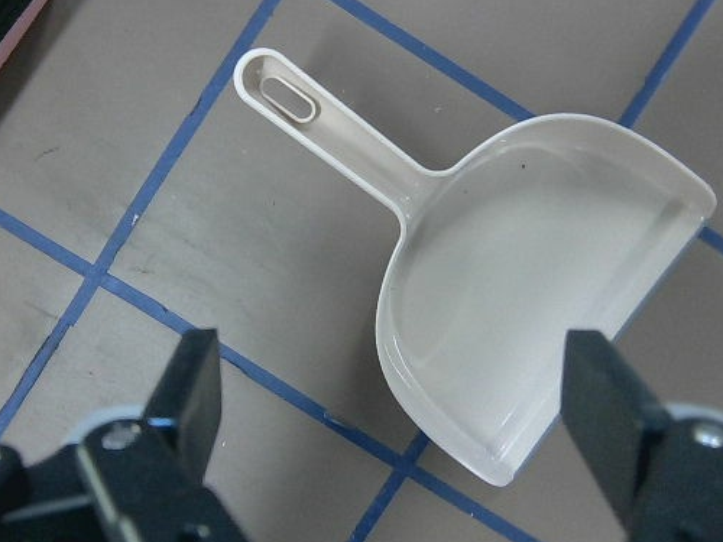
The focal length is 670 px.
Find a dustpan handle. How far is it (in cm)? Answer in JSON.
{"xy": [272, 85], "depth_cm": 43.9}
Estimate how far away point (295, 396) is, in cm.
43.0
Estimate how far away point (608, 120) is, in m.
0.445
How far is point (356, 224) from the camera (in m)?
0.437
